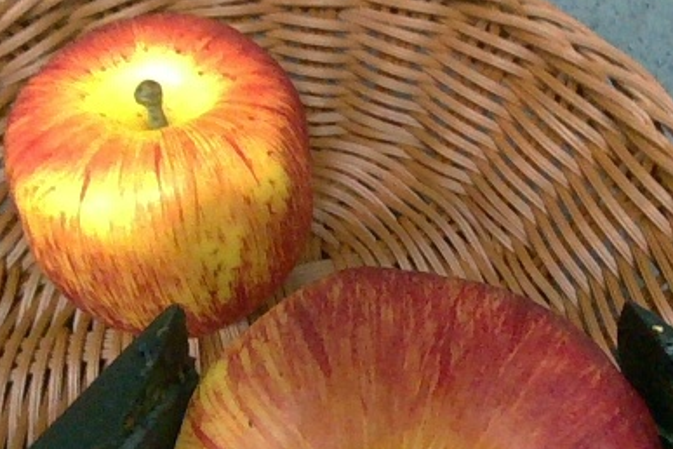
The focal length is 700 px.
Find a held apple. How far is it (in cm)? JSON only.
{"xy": [423, 439], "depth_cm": 7.5}
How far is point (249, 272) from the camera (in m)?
0.15
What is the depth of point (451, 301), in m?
0.08
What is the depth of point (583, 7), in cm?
28.4
